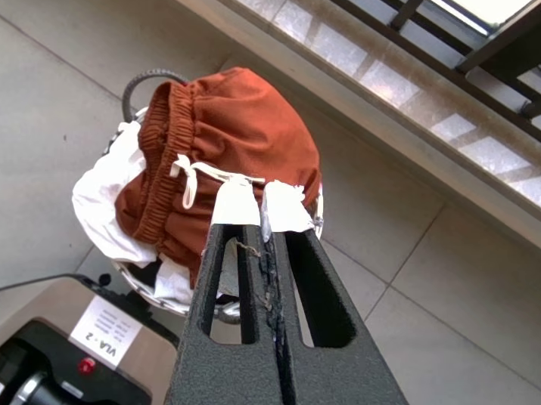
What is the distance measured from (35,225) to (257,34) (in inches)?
26.61

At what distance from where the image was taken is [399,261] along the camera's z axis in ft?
3.875

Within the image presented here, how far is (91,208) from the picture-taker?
30.15 inches

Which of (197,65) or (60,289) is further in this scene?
(197,65)

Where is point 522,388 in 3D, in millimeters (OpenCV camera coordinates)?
(574, 429, 1171)

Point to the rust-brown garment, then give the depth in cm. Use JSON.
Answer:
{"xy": [221, 145], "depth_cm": 67.6}

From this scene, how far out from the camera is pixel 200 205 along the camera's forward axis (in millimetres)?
694

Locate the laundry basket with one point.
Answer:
(141, 81)

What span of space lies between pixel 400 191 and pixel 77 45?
2.836 ft

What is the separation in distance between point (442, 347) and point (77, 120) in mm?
1019

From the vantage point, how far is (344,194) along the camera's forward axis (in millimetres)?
1189

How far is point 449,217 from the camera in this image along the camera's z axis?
1197 millimetres

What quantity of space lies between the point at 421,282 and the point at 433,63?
53.3cm

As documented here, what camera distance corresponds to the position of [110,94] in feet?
3.834

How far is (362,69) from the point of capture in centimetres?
90.9

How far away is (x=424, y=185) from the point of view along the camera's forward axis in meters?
1.202

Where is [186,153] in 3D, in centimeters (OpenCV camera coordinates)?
(-11.7, -6.8, 67.3)
